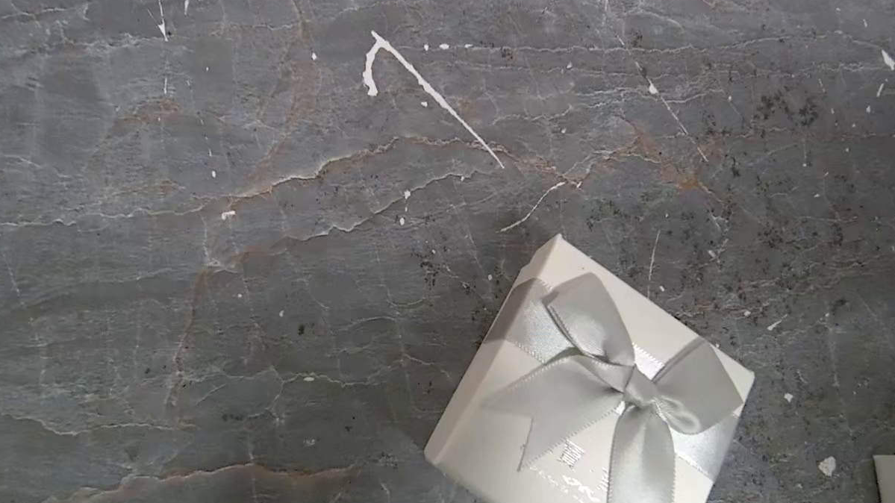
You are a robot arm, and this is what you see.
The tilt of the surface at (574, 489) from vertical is 84°.
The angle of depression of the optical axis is 68°.
